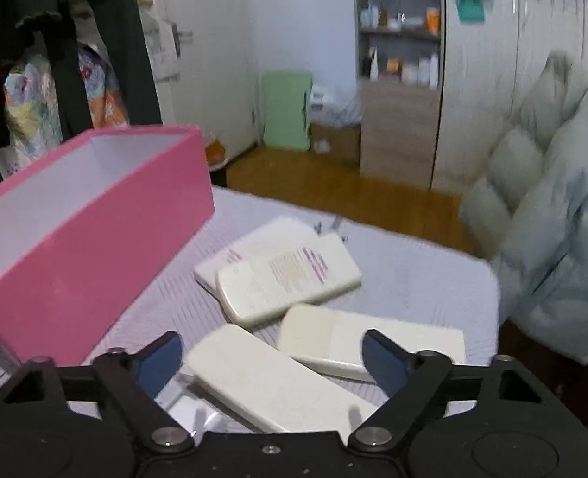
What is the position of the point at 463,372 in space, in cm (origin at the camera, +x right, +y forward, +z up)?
(4.7, 8.1, -3.5)

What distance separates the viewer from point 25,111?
27.05 inches

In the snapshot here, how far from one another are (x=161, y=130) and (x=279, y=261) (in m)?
0.22

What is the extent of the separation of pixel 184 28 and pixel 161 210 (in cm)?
177.7

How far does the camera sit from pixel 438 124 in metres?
1.74

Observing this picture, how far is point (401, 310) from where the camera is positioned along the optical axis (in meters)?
0.28

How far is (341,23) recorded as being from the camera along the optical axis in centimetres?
187.0

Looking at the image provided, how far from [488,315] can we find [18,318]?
377mm

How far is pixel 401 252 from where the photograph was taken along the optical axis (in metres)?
0.34

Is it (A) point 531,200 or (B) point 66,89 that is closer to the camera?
(A) point 531,200

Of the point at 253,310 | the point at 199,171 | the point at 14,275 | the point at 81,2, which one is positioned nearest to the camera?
the point at 14,275

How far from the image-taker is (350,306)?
290 millimetres

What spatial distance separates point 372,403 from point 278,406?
68 mm

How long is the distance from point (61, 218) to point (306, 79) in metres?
2.14

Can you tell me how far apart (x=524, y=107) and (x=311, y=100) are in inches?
61.39

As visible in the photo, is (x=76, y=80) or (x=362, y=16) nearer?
(x=76, y=80)

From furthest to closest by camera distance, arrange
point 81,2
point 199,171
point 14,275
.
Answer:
point 81,2 > point 199,171 > point 14,275

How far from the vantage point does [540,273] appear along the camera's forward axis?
59.3cm

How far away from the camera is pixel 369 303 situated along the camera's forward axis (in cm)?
29.2

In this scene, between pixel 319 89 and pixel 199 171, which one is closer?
pixel 199 171

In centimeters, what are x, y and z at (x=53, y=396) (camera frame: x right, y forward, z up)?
(-5.4, 5.8, -3.5)

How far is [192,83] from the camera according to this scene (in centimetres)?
180.0

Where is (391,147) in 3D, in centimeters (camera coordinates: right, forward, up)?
(58.3, 194.9, 54.5)
